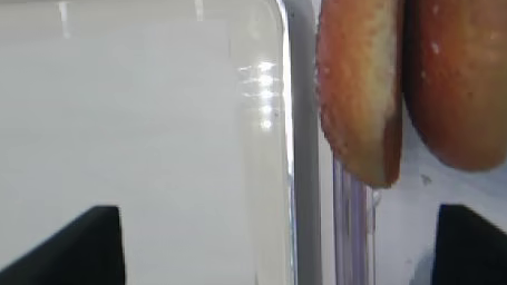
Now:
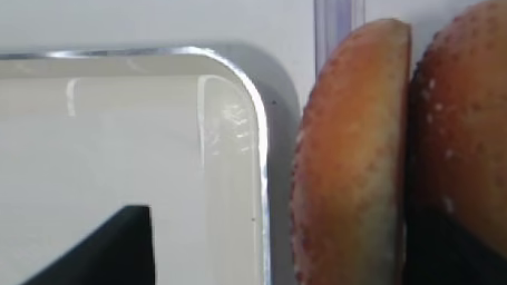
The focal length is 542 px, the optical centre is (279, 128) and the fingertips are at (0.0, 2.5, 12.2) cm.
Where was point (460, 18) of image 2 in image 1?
out of view
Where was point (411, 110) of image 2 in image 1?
out of view
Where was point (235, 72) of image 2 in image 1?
out of view
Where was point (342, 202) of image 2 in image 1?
[357, 32]
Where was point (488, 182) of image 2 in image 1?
[464, 21]
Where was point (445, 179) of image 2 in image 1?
[433, 30]
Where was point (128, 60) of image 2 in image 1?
out of view
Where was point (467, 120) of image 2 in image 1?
out of view
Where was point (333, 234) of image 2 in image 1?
[349, 59]
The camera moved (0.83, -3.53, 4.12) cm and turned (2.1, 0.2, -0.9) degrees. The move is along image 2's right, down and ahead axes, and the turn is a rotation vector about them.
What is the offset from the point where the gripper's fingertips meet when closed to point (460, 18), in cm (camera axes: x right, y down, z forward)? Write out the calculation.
In image 1: out of view, so can't triangulate
Depth by eye ≈ 14.3 cm
Right of the camera = (x − centre x) × depth / focal length = (460 − 279) × 14.3 / 542 = 4.8 cm
Down from the camera = (y − centre y) × depth / focal length = (18 − 128) × 14.3 / 542 = -2.9 cm
From the fingertips = (right, down, depth) − fingertips = (4.8, -2.9, 14.3) − (0.0, 2.5, 12.2) = (4.8, -5.4, 2.1) cm
Would the fingertips close on that exact spot? no
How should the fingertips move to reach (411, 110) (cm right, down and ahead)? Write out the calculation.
In image 1: out of view, so can't triangulate
Depth by eye ≈ 14.4 cm
Right of the camera = (x − centre x) × depth / focal length = (411 − 279) × 14.4 / 542 = 3.5 cm
Down from the camera = (y − centre y) × depth / focal length = (110 − 128) × 14.4 / 542 = -0.5 cm
From the fingertips = (right, down, depth) − fingertips = (3.5, -0.5, 14.4) − (0.0, 2.5, 12.2) = (3.5, -3.0, 2.2) cm
Would the fingertips close on that exact spot? no
